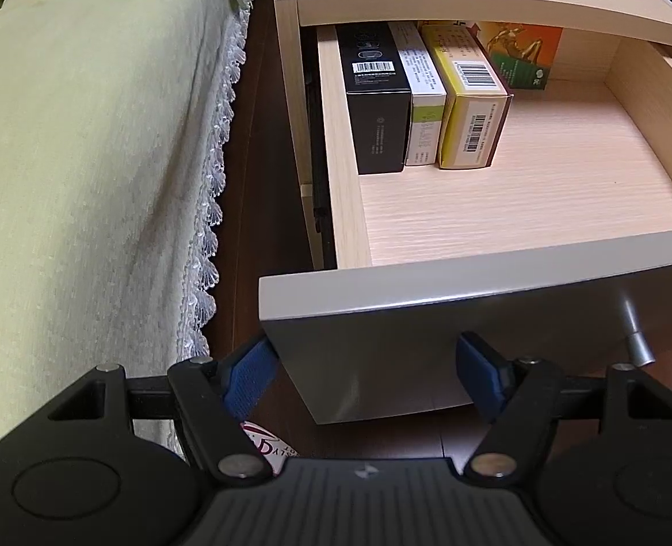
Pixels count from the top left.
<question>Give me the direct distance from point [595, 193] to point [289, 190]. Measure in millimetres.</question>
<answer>approximately 520 mm</answer>
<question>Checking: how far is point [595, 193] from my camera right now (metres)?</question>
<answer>approximately 0.276 m</answer>
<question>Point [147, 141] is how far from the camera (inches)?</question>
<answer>approximately 11.6 in</answer>
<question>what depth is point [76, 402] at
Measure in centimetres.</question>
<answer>approximately 8.2 cm</answer>
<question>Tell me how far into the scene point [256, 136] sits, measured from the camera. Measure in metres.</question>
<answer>approximately 0.782 m</answer>
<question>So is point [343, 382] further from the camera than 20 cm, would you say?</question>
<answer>nope</answer>
